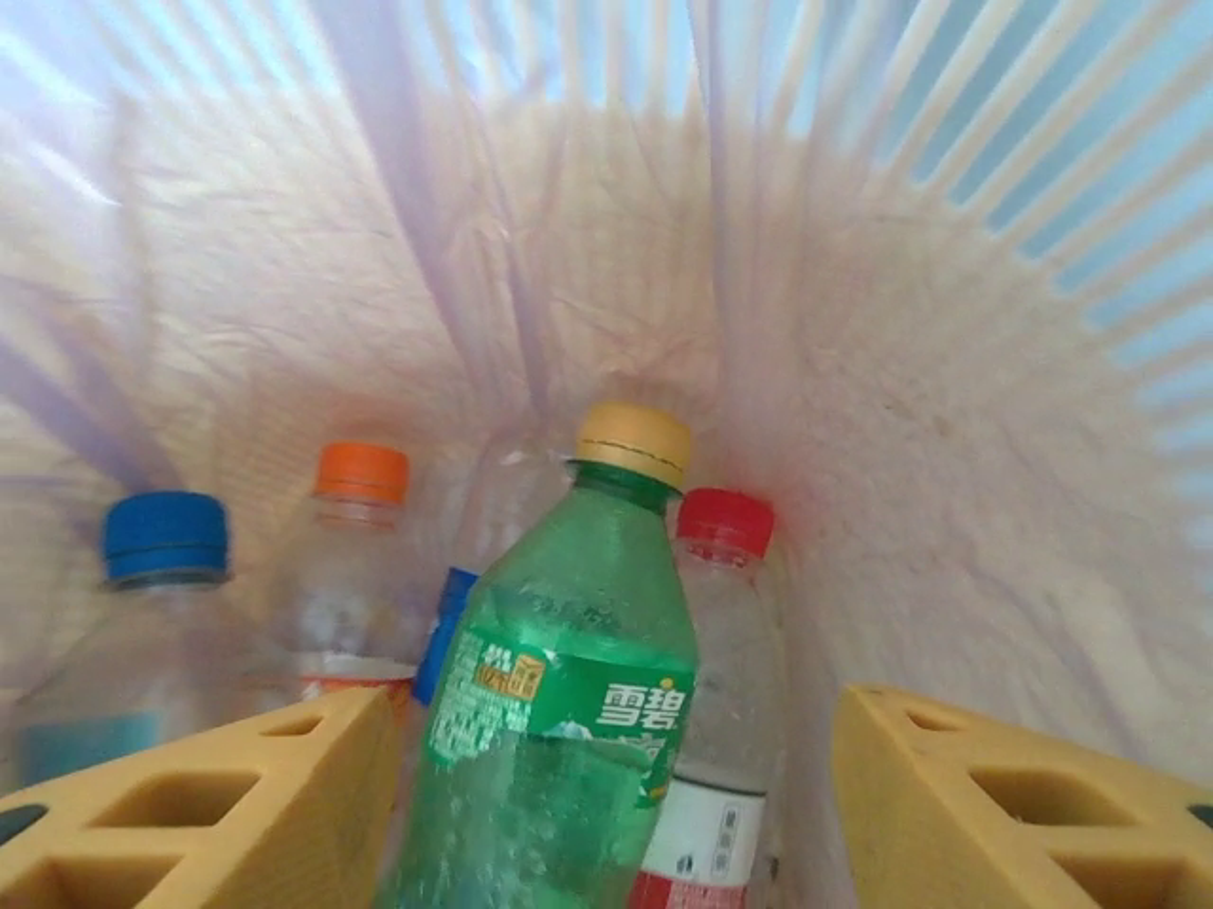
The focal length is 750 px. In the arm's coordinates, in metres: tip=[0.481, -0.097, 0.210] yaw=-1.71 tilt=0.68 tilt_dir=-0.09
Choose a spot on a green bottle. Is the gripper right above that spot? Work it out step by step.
Green bottle: at (560, 760)
Going straight down, the gripper lands at: (624, 680)
Offset right in the image: about -0.014 m
Offset up in the image: about -0.016 m
Image right, in the arm's axes = (cos(yaw), sin(yaw)) = (cos(-1.71), sin(-1.71)) = (-0.139, -0.990)
Image up, in the arm's axes = (-sin(yaw), cos(yaw)) = (0.990, -0.139)
Move = offset right * image right + offset up * image up = -0.014 * (-0.139, -0.990) + (-0.016) * (0.990, -0.139) = (-0.014, 0.016) m
Goal = tip + move = (0.481, -0.097) + (-0.014, 0.016) = (0.467, -0.081) m
Length of the move = sqrt((-0.014)^2 + 0.016^2) = 0.021 m
Lined up (within 0.02 m)? 0.021 >= 0.02, so no
